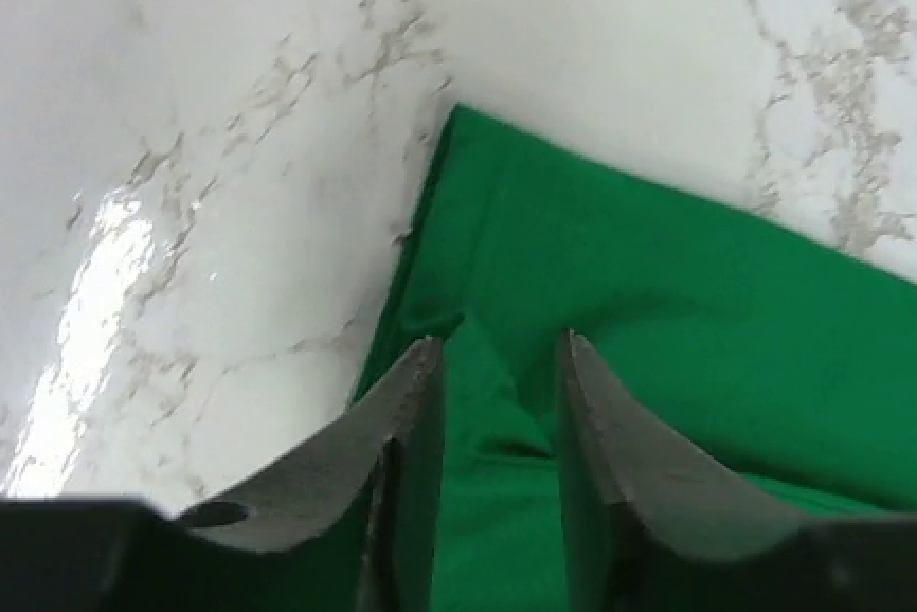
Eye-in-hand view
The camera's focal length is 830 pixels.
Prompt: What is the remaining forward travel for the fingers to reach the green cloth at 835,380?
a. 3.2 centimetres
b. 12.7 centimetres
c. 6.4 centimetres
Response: c.

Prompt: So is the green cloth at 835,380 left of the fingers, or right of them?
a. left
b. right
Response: b.

